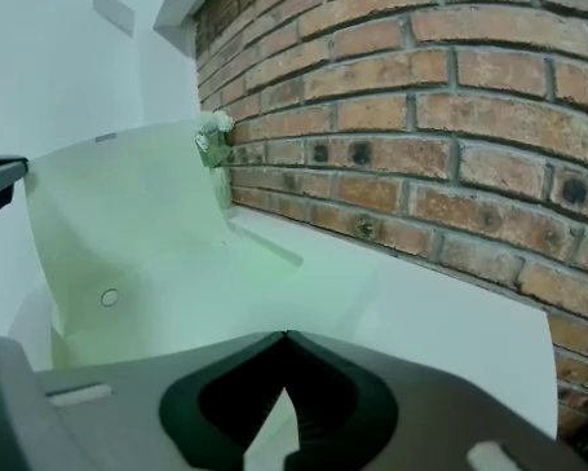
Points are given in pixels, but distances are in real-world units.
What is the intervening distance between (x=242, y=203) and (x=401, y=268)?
0.462 meters

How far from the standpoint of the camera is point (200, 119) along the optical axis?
1.363 feet

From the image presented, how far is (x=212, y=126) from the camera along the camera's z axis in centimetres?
43.5

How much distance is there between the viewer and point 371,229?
1.024ft

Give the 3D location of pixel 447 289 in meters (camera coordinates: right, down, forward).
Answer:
(0.201, 0.069, 0.213)

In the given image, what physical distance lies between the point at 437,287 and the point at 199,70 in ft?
2.824

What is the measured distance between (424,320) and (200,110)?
31.97 inches

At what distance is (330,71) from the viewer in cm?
25.6

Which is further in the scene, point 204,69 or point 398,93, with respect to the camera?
point 204,69

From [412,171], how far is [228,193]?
489 millimetres

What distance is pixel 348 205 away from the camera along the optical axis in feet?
1.076

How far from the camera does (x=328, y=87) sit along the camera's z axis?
27.0cm

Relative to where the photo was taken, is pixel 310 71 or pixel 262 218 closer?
pixel 310 71

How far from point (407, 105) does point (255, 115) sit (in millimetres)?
331

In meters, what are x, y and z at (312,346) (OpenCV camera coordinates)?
(0.009, 0.054, 0.087)

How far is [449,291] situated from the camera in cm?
20.8

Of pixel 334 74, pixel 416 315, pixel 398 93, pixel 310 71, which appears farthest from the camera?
pixel 310 71

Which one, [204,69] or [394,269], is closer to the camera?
[394,269]

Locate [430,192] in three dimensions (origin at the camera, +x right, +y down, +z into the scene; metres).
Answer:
(0.183, -0.058, 0.228)

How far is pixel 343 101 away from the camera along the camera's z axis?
0.265m

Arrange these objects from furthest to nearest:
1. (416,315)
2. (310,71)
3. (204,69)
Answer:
(204,69) → (310,71) → (416,315)

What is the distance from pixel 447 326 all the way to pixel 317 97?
1.230 feet

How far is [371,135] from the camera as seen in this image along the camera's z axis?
0.843 feet
